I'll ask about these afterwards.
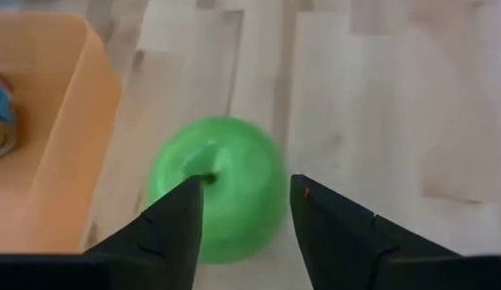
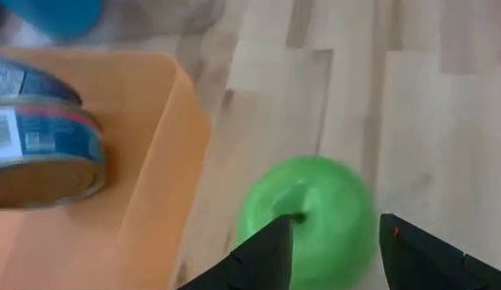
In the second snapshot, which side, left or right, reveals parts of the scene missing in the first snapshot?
Left
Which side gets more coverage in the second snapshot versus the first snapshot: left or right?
Left
